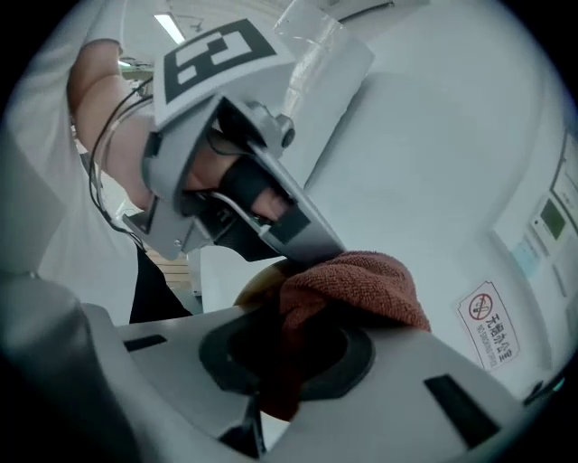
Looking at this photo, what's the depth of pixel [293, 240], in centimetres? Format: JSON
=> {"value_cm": 8.9}
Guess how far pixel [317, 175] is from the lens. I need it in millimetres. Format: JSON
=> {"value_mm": 583}
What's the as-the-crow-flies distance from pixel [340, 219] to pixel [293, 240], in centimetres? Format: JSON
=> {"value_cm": 44.6}
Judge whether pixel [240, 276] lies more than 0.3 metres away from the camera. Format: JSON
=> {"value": true}
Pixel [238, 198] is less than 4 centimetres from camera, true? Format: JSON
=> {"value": false}
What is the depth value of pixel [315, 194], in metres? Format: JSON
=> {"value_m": 0.590}
